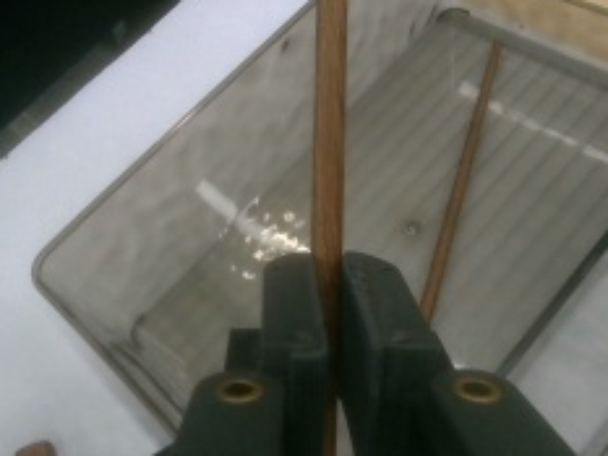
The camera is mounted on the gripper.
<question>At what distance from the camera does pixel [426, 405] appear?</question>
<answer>7.1 centimeters</answer>
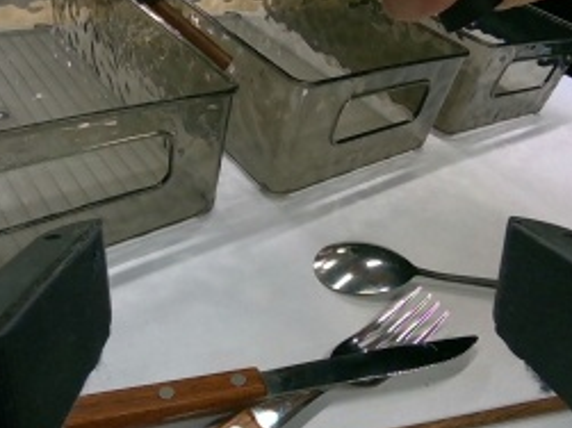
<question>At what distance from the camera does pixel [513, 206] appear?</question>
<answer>34.3 centimeters</answer>
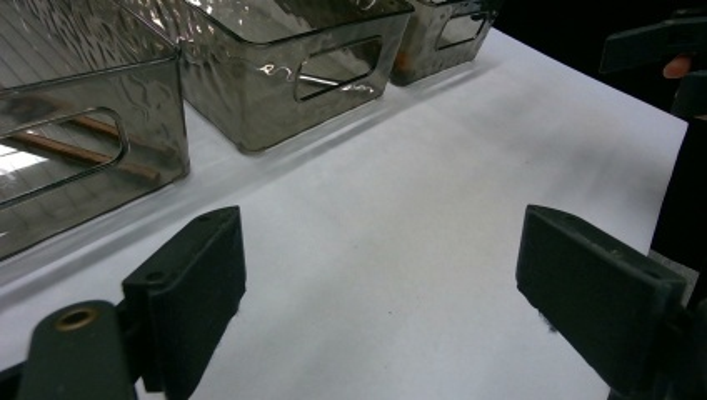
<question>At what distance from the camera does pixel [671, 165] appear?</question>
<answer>36.5 centimeters</answer>
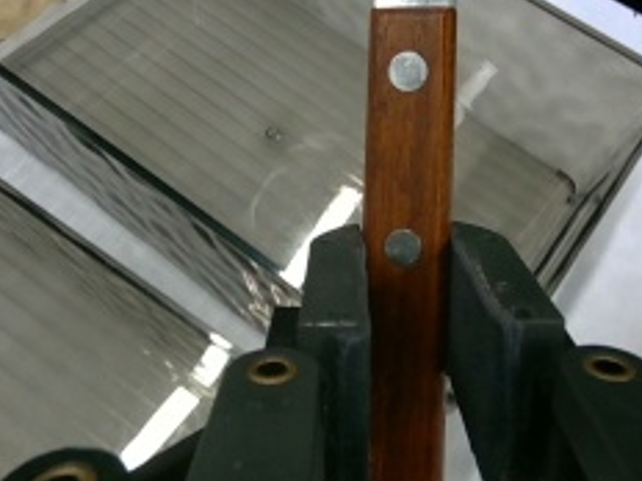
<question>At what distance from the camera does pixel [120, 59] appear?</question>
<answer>29.6 centimeters</answer>
